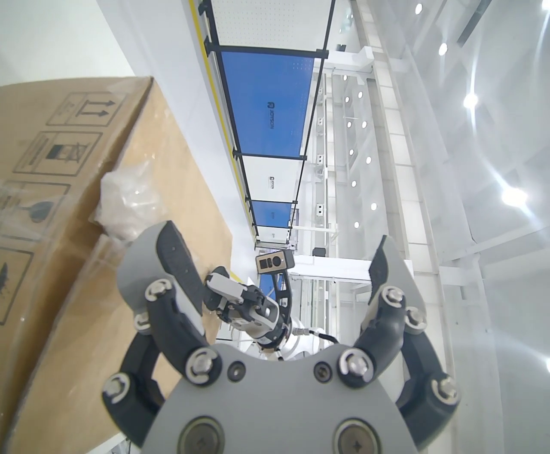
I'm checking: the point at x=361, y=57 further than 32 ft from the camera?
no
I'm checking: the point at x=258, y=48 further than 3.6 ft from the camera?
yes
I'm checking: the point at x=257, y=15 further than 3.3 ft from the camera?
yes
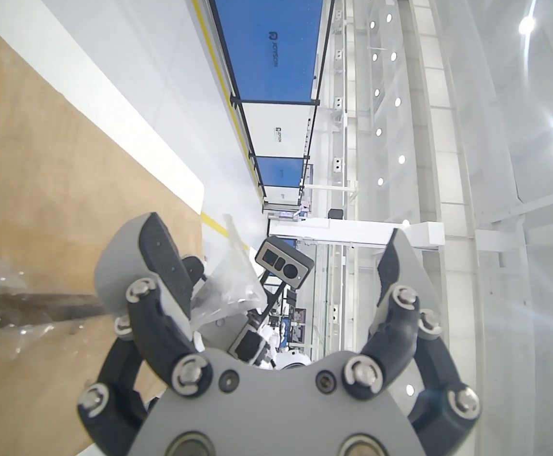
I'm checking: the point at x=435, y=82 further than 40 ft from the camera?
no
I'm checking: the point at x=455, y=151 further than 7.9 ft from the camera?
yes
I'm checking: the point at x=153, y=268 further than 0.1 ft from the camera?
yes
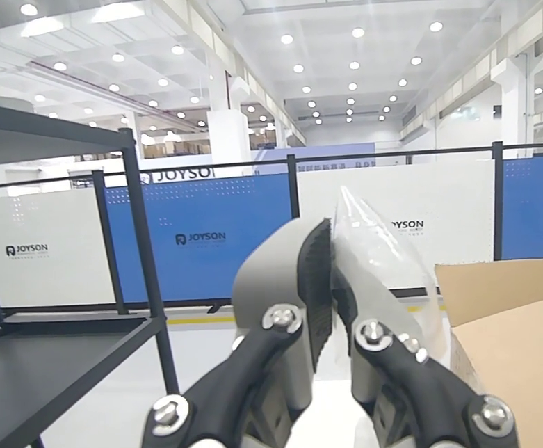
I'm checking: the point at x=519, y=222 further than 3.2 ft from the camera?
yes
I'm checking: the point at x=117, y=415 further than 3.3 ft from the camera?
yes
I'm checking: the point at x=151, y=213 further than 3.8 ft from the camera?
yes
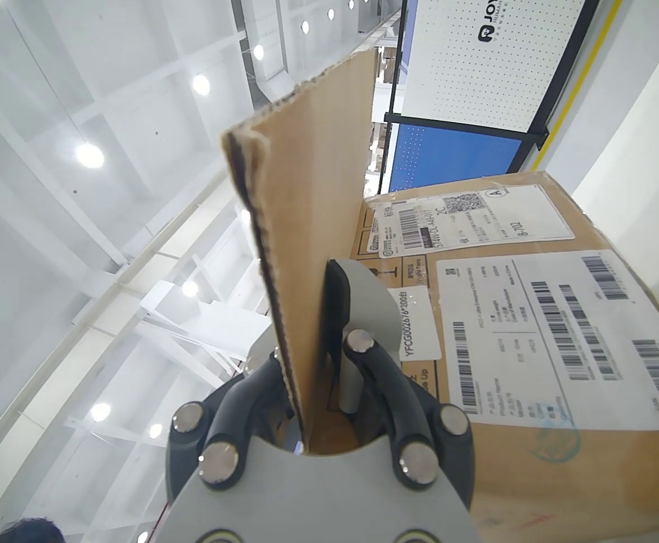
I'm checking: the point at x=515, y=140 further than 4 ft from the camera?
yes
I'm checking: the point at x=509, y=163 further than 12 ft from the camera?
no
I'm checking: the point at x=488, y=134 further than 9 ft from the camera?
no
